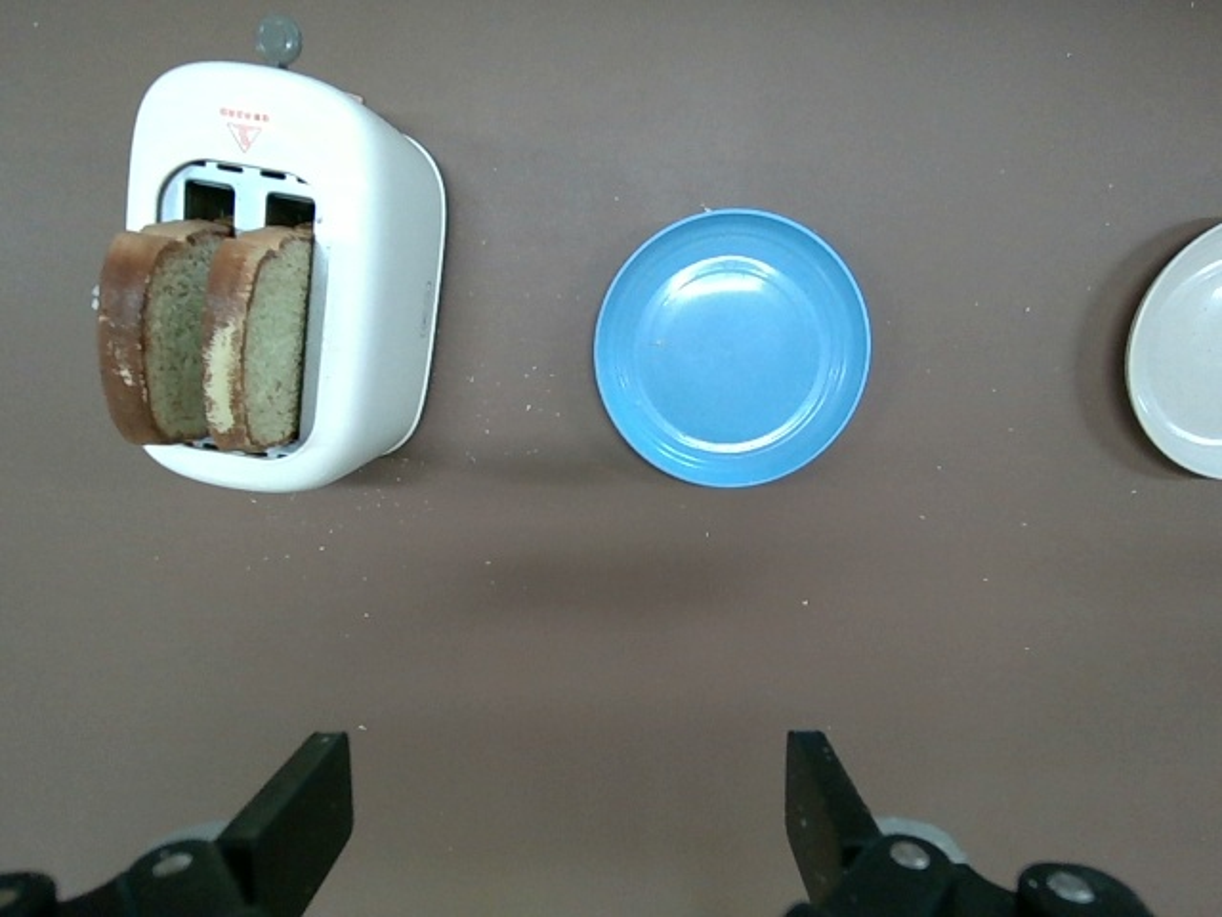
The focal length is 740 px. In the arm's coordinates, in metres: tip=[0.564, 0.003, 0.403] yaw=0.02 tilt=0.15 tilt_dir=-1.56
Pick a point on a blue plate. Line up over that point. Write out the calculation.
Blue plate: pixel (732, 339)
Where the gripper would land: (604, 423)
Gap right in the image ≈ 0.096 m
Gap up in the image ≈ 0.061 m
Image right, in the arm's axes = (cos(yaw), sin(yaw)) = (cos(0.02), sin(0.02)) = (1.000, 0.020)
Image up, in the arm's axes = (-sin(yaw), cos(yaw)) = (-0.020, 1.000)
Move = gap right · image right + gap up · image up = 0.096 · (1.000, 0.020) + 0.061 · (-0.020, 1.000) = (0.095, 0.063) m
Target = tip + move = (0.564, 0.003) + (0.095, 0.063) = (0.659, 0.066) m
Distance to move = √(0.095² + 0.063²) = 0.114 m
Lined up to begin with (within 0.02 m)? 0.114 ≥ 0.02, so no
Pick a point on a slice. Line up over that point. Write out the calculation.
Slice: pixel (155, 272)
Where the gripper would land: (604, 423)
Gap right in the image ≈ -0.190 m
Gap up in the image ≈ 0.111 m
Image right, in the arm's axes = (cos(yaw), sin(yaw)) = (cos(0.02), sin(0.02)) = (1.000, 0.020)
Image up, in the arm's axes = (-sin(yaw), cos(yaw)) = (-0.020, 1.000)
Move = gap right · image right + gap up · image up = -0.190 · (1.000, 0.020) + 0.111 · (-0.020, 1.000) = (-0.192, 0.107) m
Target = tip + move = (0.564, 0.003) + (-0.192, 0.107) = (0.372, 0.110) m
Distance to move = √((-0.192)² + 0.107²) = 0.220 m
Lined up to begin with (within 0.02 m)? 0.220 ≥ 0.02, so no
